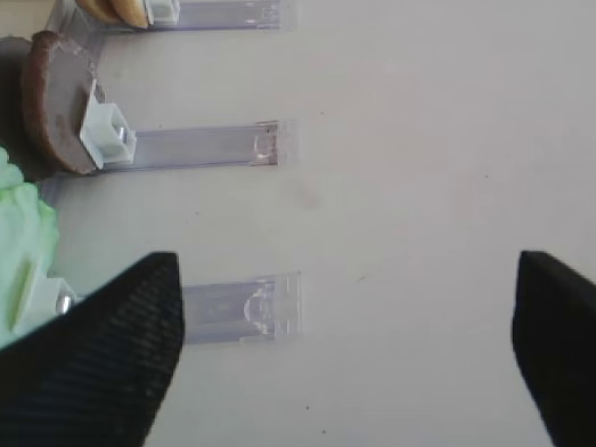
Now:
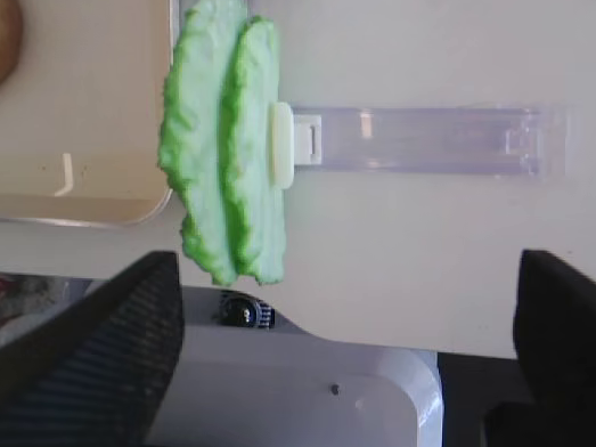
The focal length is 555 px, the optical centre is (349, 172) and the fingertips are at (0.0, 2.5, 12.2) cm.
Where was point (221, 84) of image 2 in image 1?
out of view
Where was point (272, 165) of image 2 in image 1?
[16, 312]
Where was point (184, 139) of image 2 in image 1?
out of view
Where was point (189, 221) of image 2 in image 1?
out of view
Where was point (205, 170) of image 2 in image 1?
out of view
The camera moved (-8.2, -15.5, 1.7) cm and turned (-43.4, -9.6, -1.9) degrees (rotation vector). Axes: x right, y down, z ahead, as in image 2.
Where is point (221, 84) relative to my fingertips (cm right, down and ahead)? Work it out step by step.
In image 1: out of view, so can't triangulate
Estimated depth ≈ 20.0 cm
Right of the camera = (x - centre x) × depth / focal length = (221 - 349) × 20.0 / 555 = -4.6 cm
Down from the camera = (y - centre y) × depth / focal length = (84 - 172) × 20.0 / 555 = -3.2 cm
Offset = (right, down, depth) - fingertips = (-4.6, -3.2, 20.0) - (0.0, 2.5, 12.2) = (-4.6, -5.7, 7.8) cm
Would the fingertips close on that exact spot? no
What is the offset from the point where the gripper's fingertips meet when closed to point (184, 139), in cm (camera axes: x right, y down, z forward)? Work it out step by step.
In image 1: out of view, so can't triangulate
Estimated depth ≈ 17.2 cm
Right of the camera = (x - centre x) × depth / focal length = (184 - 349) × 17.2 / 555 = -5.1 cm
Down from the camera = (y - centre y) × depth / focal length = (139 - 172) × 17.2 / 555 = -1.0 cm
Offset = (right, down, depth) - fingertips = (-5.1, -1.0, 17.2) - (0.0, 2.5, 12.2) = (-5.1, -3.5, 5.0) cm
Would the fingertips close on that exact spot? no
